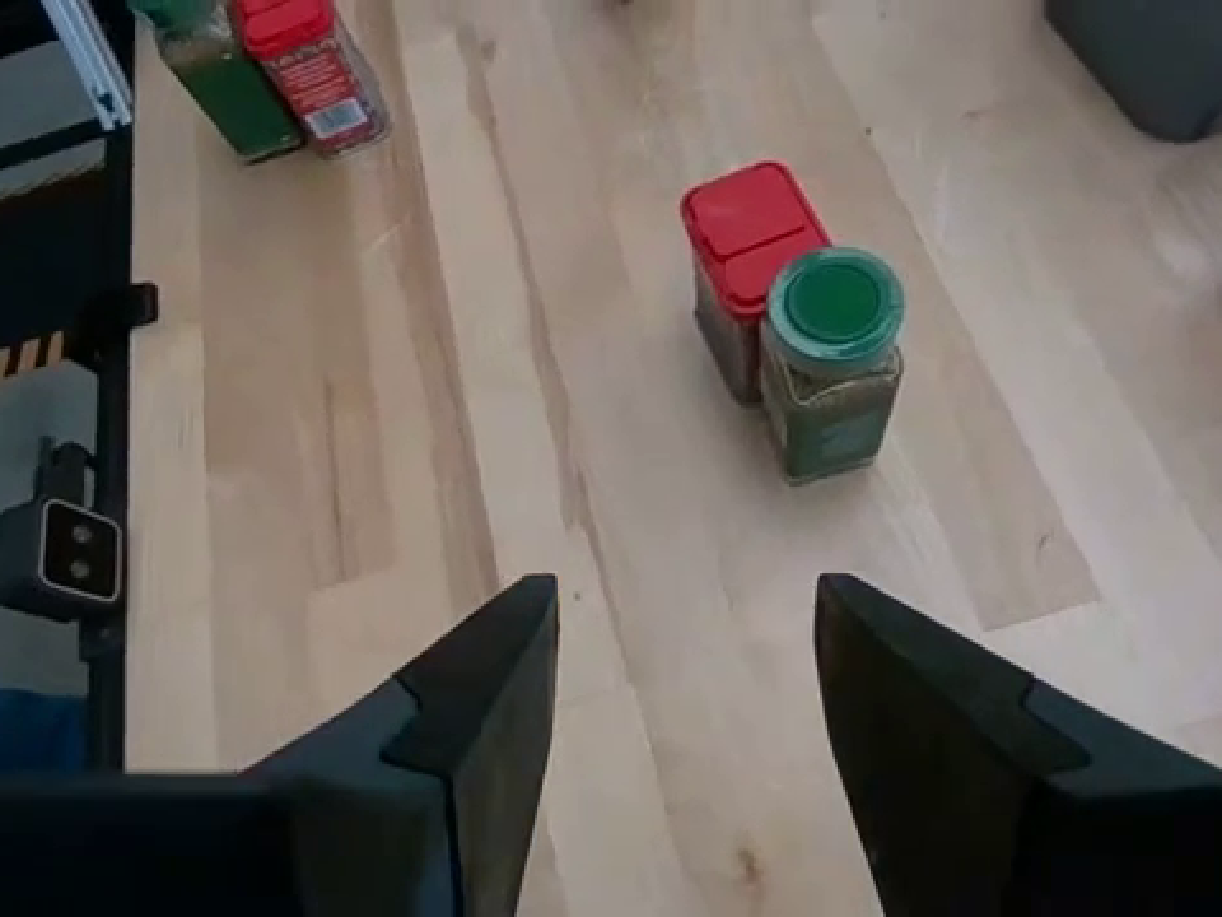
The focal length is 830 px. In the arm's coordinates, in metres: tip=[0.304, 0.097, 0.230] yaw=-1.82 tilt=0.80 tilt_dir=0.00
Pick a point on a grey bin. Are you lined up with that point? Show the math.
Grey bin: pixel (1200, 64)
Going straight down, the gripper lands at: (783, 747)
Gap right in the picture ~ 0.206 m
Gap up in the picture ~ 0.278 m
Picture right, in the arm's axes = (cos(yaw), sin(yaw)) = (cos(-1.82), sin(-1.82)) = (-0.247, -0.969)
Picture up, in the arm's axes = (-sin(yaw), cos(yaw)) = (0.969, -0.247)
Move = gap right * picture right + gap up * picture up = 0.206 * (-0.247, -0.969) + 0.278 * (0.969, -0.247) = (0.219, -0.268) m
Goal = tip + move = (0.304, 0.097) + (0.219, -0.268) = (0.523, -0.171) m
Length of the move = sqrt(0.219**2 + (-0.268)**2) = 0.346 m
Lined up (within 0.02 m)? 0.346 >= 0.02, so no
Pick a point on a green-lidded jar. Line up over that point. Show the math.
Green-lidded jar: pixel (833, 357)
Going straight down, the gripper lands at: (783, 747)
Gap right in the picture ~ 0.031 m
Gap up in the picture ~ 0.110 m
Picture right, in the arm's axes = (cos(yaw), sin(yaw)) = (cos(-1.82), sin(-1.82)) = (-0.247, -0.969)
Picture up, in the arm's axes = (-sin(yaw), cos(yaw)) = (0.969, -0.247)
Move = gap right * picture right + gap up * picture up = 0.031 * (-0.247, -0.969) + 0.110 * (0.969, -0.247) = (0.099, -0.057) m
Goal = tip + move = (0.304, 0.097) + (0.099, -0.057) = (0.403, 0.040) m
Length of the move = sqrt(0.099**2 + (-0.057)**2) = 0.114 m
Lined up before moving (within 0.02 m)? 0.114 >= 0.02, so no
